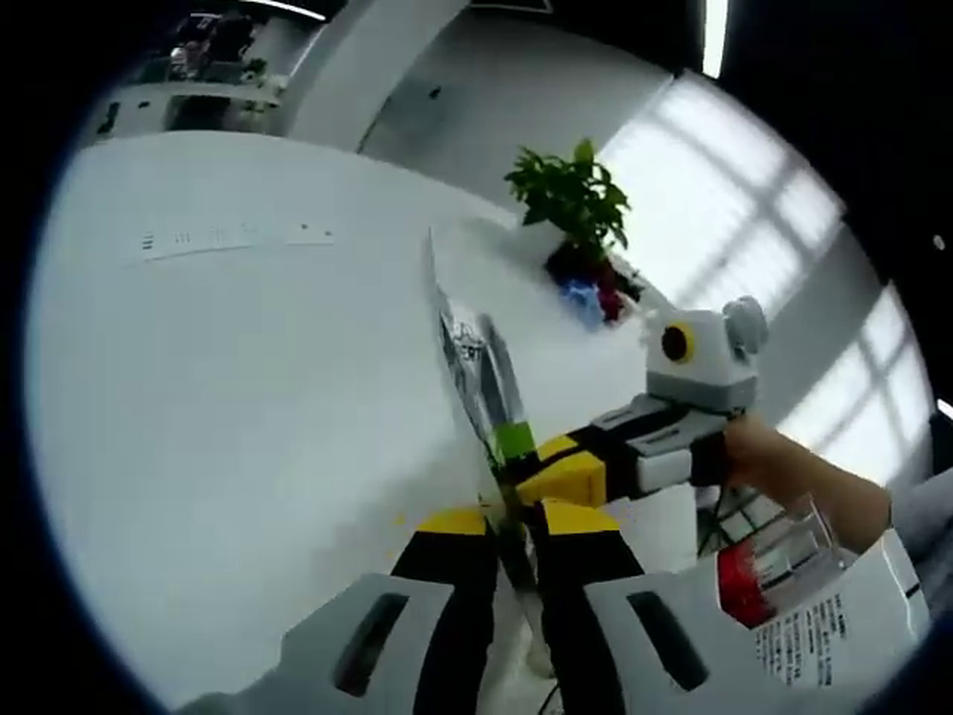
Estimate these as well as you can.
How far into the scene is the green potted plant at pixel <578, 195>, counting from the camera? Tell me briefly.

Looks like 71.8 cm.

